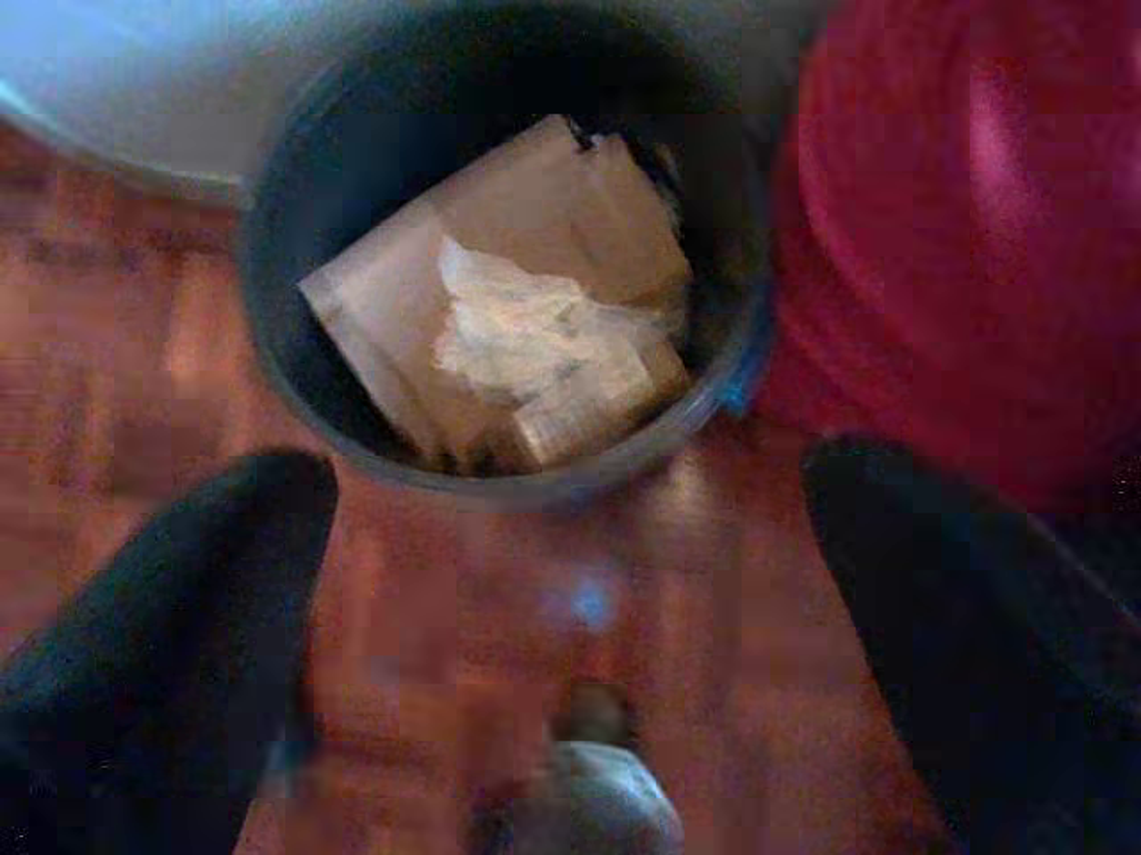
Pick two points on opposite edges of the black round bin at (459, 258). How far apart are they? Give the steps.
True span: about 28.1 cm
Endpoints: (242, 277), (761, 234)
Span in pixels = sqrt((761 - 242)^2 + (277 - 234)^2) = 521 px
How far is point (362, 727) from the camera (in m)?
0.637
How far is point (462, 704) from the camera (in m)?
0.631
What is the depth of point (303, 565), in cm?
9.2
